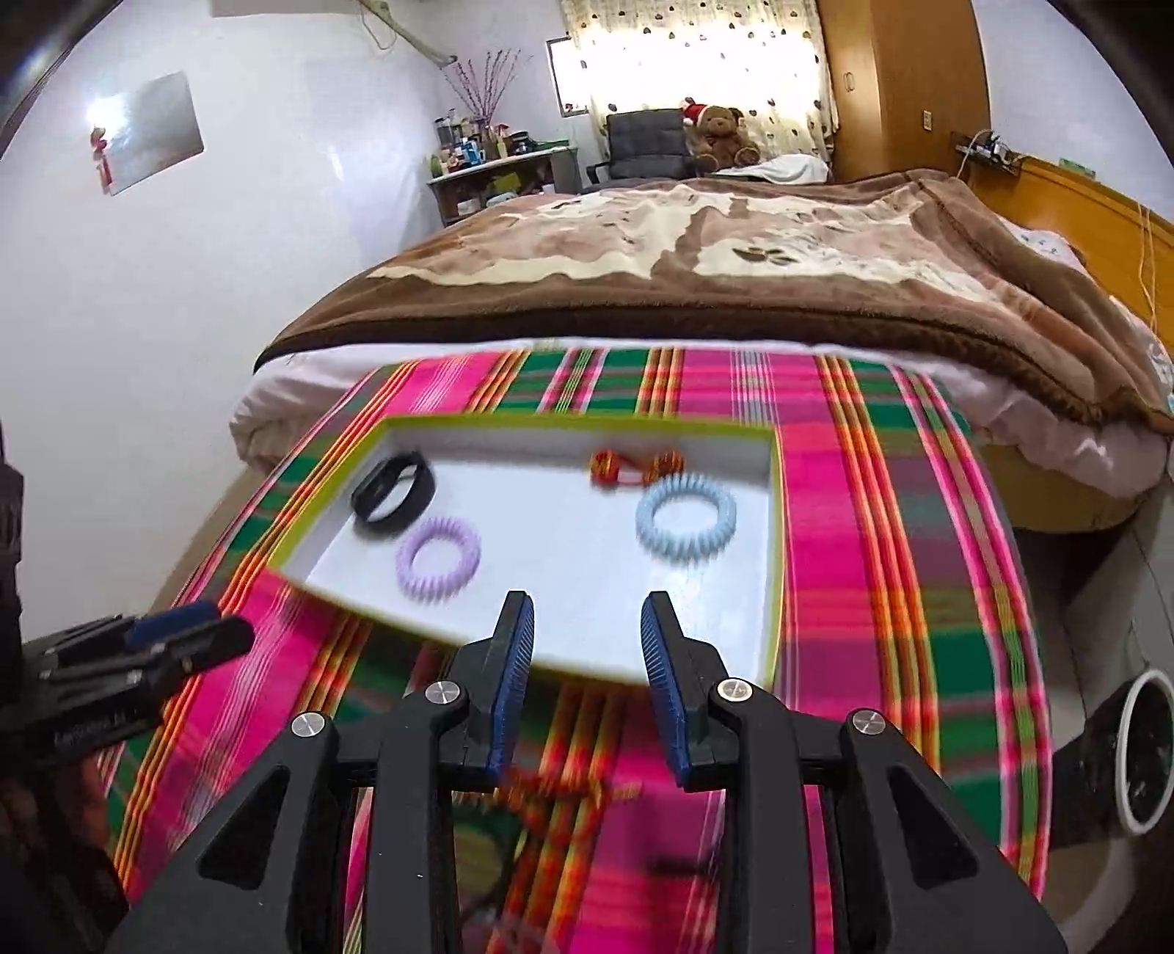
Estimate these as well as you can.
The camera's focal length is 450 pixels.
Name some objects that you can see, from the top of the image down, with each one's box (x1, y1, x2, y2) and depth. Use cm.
brown teddy bear: [684, 102, 761, 173]; 172.0 cm
black office chair: [584, 109, 699, 192]; 181.9 cm
brown blanket: [258, 170, 1174, 434]; 68.7 cm
white tray: [270, 413, 783, 685]; 28.4 cm
red beaded bracelet: [589, 450, 685, 486]; 26.6 cm
black wristband: [351, 451, 435, 535]; 29.3 cm
light blue spiral hair tie: [635, 473, 737, 562]; 22.4 cm
purple spiral hair tie: [396, 517, 481, 600]; 25.2 cm

